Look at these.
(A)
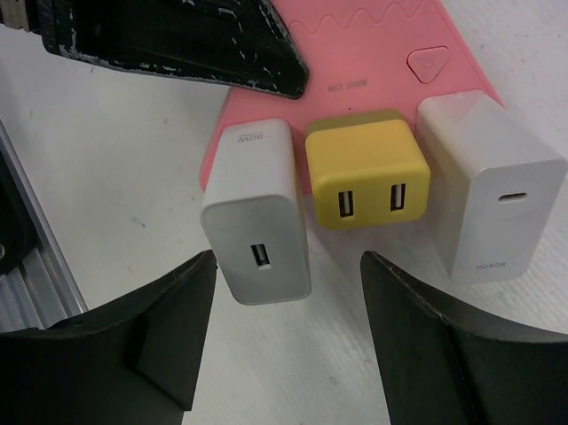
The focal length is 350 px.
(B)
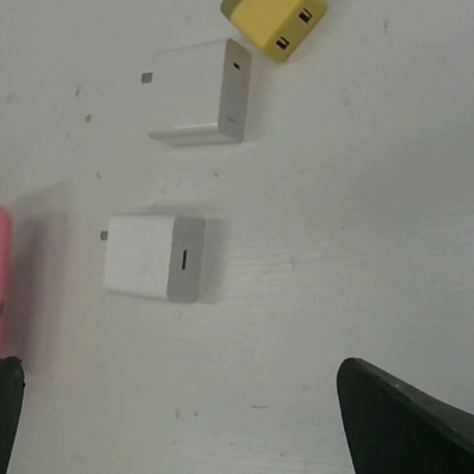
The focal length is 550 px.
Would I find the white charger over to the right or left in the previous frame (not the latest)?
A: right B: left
A

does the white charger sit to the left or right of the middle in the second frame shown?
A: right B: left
B

